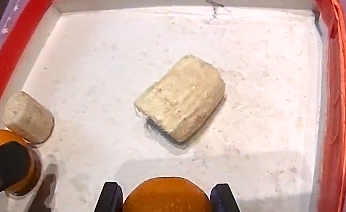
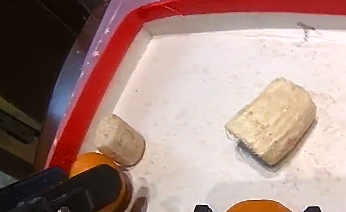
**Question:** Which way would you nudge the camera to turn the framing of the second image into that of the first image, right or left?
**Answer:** right

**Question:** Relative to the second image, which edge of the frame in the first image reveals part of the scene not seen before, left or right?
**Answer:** right

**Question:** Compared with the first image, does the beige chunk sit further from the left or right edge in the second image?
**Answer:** left

